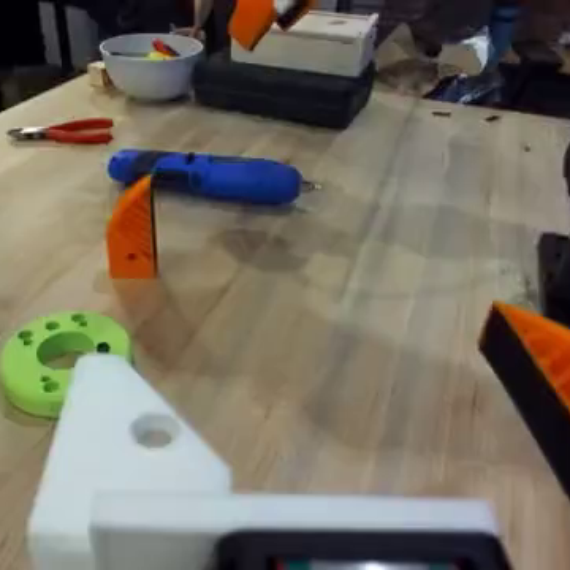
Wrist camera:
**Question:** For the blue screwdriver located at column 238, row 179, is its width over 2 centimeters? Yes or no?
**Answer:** Yes

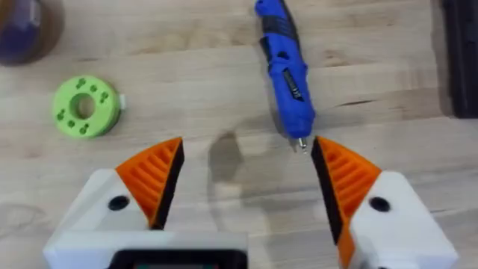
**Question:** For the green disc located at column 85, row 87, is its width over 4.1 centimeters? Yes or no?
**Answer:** Yes

